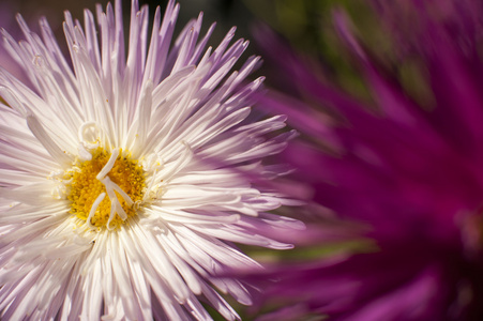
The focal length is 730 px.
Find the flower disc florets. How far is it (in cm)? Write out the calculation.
Position in the image: (104, 185)
Edge pixels: (80, 218), (132, 159)
Size in the image = √((132 - 80)² + (218 - 159)²) = 79 px
Real size ≈ 1.8 cm
Distance from the camera = focal length · real size / size in the image = 730 · 1.8 / 79 = 16.6 cm
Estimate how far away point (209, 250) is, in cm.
15.2
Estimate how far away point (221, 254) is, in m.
0.152
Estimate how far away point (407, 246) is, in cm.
11.3
